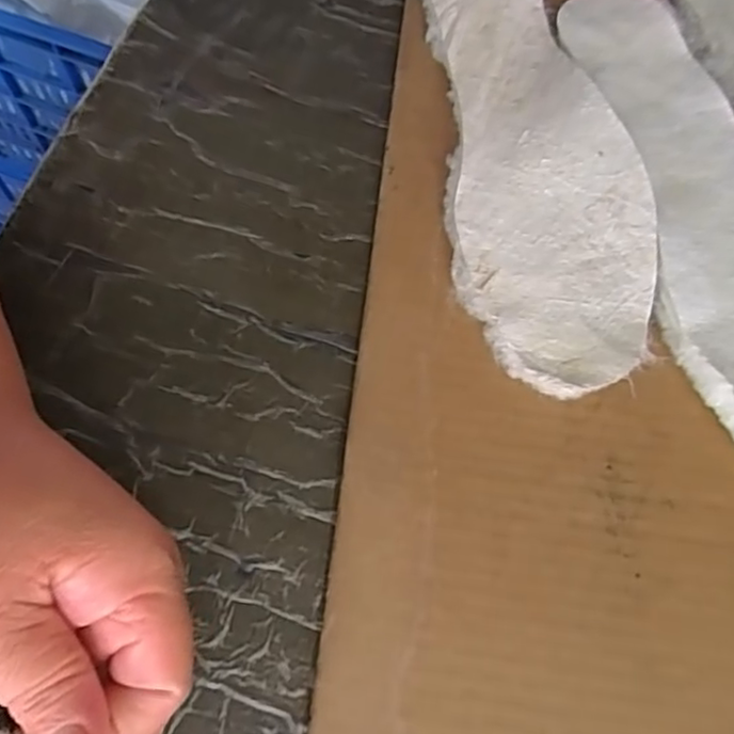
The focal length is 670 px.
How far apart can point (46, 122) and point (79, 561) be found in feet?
2.383

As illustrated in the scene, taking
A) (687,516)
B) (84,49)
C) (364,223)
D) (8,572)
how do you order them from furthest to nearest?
(84,49) → (364,223) → (687,516) → (8,572)

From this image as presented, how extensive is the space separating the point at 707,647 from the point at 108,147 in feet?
1.176

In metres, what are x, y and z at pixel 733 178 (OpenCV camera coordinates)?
(0.190, -0.099, 0.343)

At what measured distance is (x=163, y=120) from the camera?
1.136 ft

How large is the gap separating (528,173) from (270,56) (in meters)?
0.165

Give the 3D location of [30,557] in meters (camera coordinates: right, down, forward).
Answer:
(-0.091, 0.051, 0.184)

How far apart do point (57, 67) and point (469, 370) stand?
586mm

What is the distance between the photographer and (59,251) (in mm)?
316

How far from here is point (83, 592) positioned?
19.4cm

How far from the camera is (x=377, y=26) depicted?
387 mm

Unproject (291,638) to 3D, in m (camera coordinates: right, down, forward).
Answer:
(-0.031, 0.108, 0.280)

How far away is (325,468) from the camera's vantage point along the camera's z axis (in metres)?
0.301

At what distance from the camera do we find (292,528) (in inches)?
11.54

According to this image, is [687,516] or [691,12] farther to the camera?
[691,12]

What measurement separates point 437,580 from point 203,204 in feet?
0.692

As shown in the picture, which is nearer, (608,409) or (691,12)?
(608,409)

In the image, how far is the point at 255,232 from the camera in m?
0.333

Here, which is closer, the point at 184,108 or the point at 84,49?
the point at 184,108

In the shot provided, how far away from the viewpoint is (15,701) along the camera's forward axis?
0.606ft

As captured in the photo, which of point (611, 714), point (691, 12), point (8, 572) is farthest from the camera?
point (691, 12)

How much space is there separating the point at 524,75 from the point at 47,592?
1.081 feet

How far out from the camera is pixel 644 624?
0.287 m
